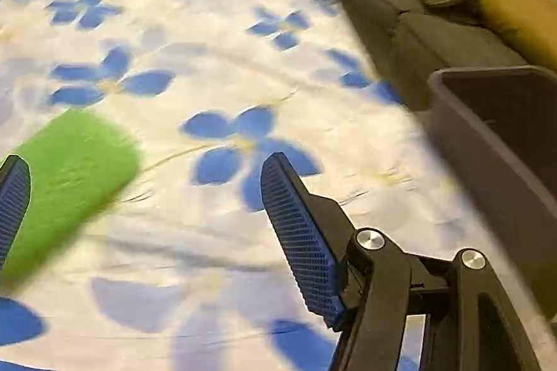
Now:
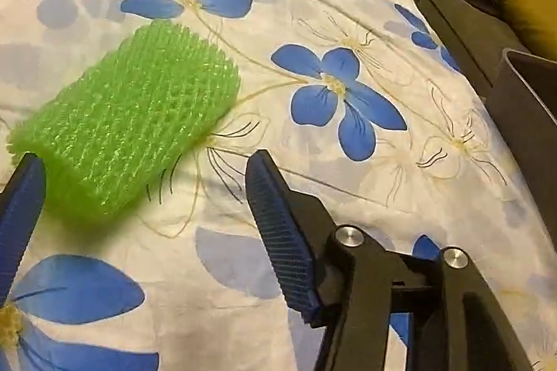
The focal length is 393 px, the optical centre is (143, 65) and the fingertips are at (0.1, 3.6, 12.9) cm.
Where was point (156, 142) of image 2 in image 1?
[52, 211]
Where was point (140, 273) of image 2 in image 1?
[46, 310]
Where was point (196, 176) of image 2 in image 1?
[96, 236]
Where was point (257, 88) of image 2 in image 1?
[163, 157]
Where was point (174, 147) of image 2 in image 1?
[70, 214]
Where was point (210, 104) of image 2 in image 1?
[108, 177]
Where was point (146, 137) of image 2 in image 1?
[44, 207]
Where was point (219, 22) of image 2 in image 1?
[137, 101]
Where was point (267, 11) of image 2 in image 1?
[186, 83]
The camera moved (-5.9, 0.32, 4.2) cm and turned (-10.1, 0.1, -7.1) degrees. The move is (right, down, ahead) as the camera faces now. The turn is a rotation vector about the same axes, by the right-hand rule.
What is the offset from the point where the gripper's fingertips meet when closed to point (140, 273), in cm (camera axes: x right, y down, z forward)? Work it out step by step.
Same point in image 1: (46, 310)
Lens distortion: too large to triangulate
Depth by eye ≈ 13.5 cm
Right of the camera ≈ -0.1 cm
Down from the camera ≈ 7.9 cm
Offset = (right, down, depth) − fingertips = (-0.1, 7.9, 13.5) − (0.1, 3.6, 12.9) = (-0.2, 4.3, 0.6) cm
Between the fingers? no
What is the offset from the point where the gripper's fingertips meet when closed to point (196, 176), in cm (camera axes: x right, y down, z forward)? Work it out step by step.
Same point in image 1: (96, 236)
Lens distortion: noticeable, but triangulation still works here
Corrected for the turn = (96, 236) rotated by (10.1, -0.1, 7.1) degrees = (82, 152)
Parallax in x = 82 − 196 = -114 px
Pixels from centre = 82 − 143 = -61 px
Depth = (focal length × move right − pixels from centre × move ahead) ÷ parallax = (393 × (-5.9) − (-61) × 4.2) ÷ (-114) = (-2318.7 − (-256.2)) ÷ (-114) = -2062.5 ÷ (-114) = 18.1 cm
Right of the camera ≈ 2.5 cm
Down from the camera ≈ 5.3 cm
Offset = (right, down, depth) − fingertips = (2.5, 5.3, 18.1) − (0.1, 3.6, 12.9) = (2.4, 1.7, 5.2) cm
Between the fingers? no
